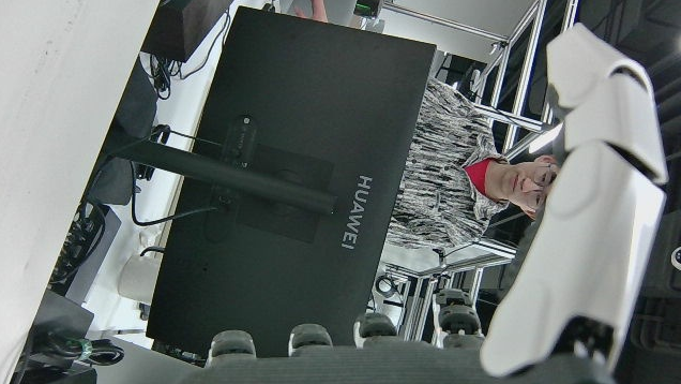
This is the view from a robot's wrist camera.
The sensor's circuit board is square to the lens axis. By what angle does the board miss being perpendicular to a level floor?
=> About 1°.
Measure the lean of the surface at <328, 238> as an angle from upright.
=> About 6°.
